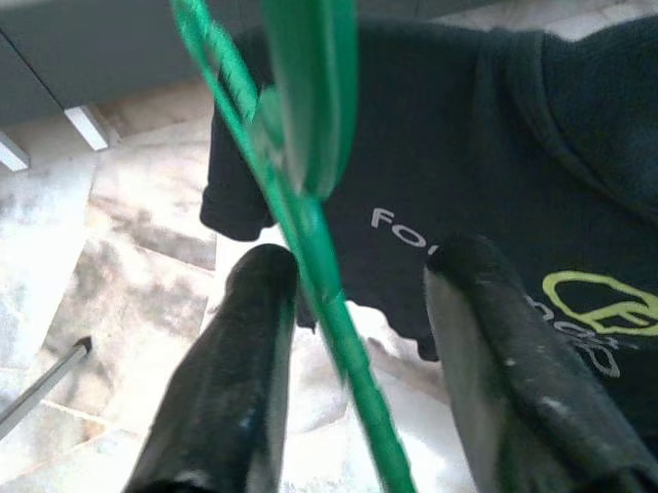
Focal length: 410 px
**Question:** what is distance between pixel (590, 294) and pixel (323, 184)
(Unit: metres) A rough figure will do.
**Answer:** 0.22 meters

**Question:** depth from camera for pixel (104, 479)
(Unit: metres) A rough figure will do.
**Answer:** 0.72 meters

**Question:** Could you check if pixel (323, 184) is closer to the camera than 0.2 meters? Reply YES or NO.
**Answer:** YES

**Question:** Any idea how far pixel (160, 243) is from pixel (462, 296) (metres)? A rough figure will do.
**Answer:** 0.94 meters

